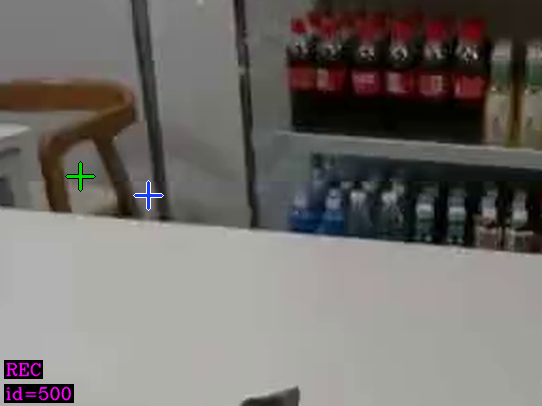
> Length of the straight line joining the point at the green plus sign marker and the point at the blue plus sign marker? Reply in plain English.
Looks like 0.25 meters.
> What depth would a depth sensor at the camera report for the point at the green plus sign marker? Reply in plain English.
About 2.39 meters.
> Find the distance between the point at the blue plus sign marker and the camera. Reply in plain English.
Estimated at 2.32 meters.
